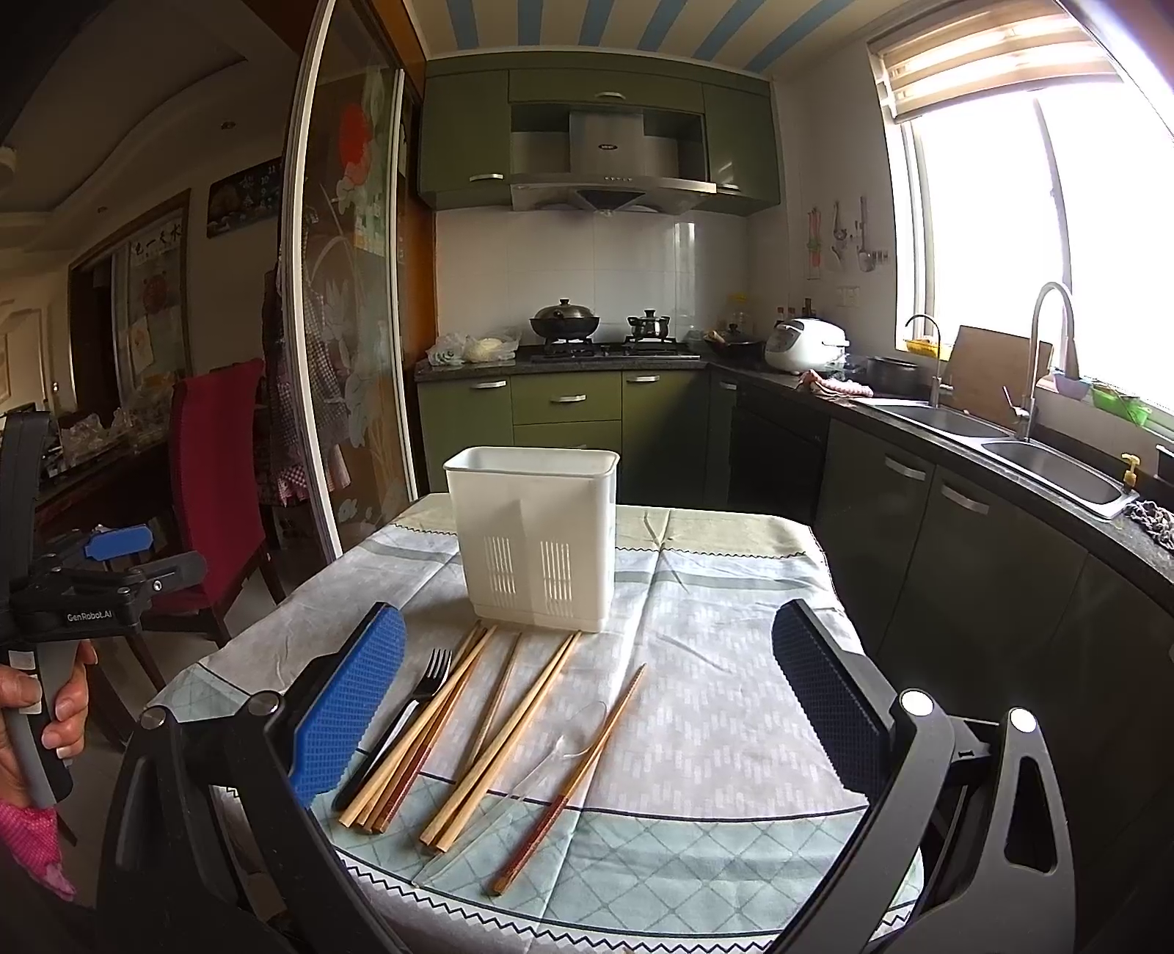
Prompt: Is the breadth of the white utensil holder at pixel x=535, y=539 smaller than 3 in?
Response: No

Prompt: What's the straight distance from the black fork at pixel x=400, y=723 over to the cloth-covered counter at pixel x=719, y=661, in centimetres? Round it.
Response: 27 cm

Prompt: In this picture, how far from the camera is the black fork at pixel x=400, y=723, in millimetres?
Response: 295 mm

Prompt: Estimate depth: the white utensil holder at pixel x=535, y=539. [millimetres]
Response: 376 mm

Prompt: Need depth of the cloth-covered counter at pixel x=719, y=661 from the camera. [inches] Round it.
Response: 14 in

